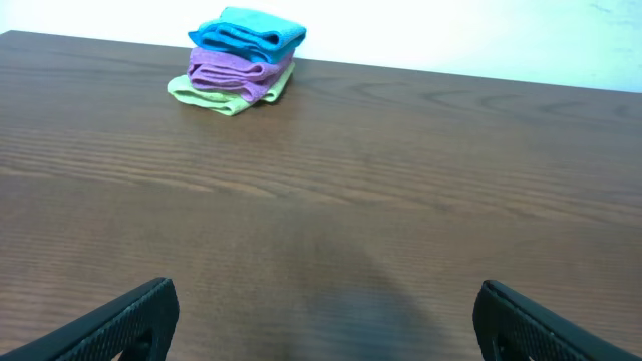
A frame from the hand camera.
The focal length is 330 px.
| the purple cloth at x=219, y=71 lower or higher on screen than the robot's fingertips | higher |
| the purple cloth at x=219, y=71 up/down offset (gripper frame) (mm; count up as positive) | +16 |
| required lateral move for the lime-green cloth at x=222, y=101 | left |
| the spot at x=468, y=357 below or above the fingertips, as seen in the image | below |
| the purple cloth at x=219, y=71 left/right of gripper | left |
